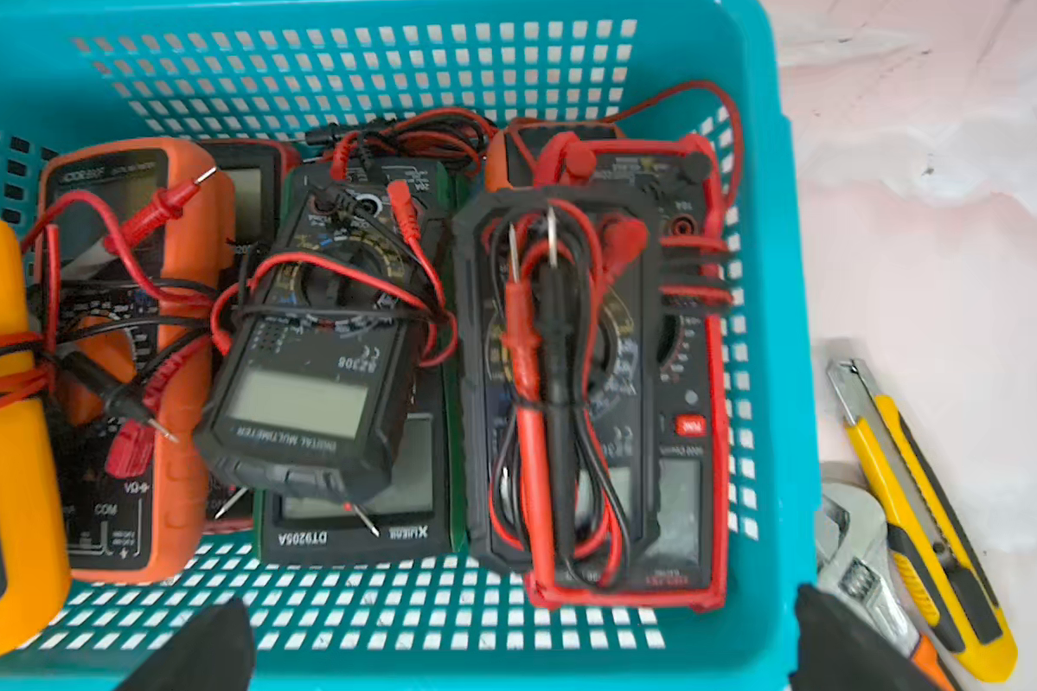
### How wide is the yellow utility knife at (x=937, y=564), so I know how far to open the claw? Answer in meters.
0.034 m

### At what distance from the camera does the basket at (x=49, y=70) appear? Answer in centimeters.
26.3 cm

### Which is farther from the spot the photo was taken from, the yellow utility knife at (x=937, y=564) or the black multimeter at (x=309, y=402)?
The yellow utility knife

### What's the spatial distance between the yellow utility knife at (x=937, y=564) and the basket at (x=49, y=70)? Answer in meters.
0.475 m

